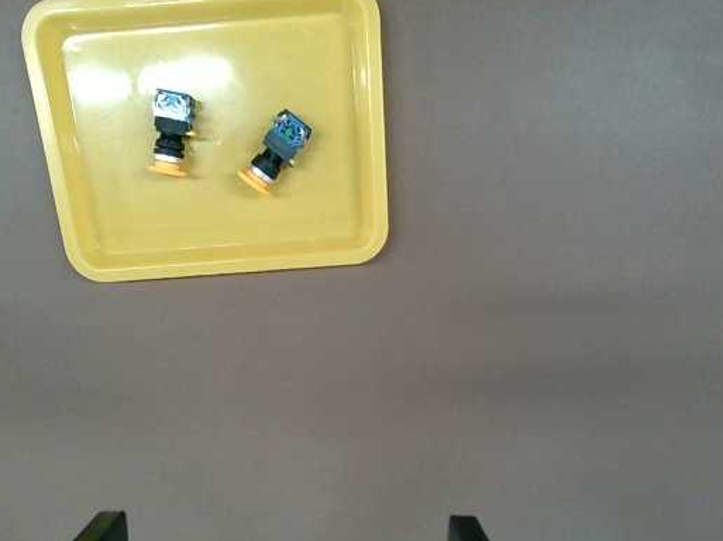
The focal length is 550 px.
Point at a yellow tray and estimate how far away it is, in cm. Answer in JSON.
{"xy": [326, 157], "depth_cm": 56.2}
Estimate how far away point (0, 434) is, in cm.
65.4
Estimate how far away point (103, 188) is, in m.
0.57
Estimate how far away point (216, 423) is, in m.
0.65
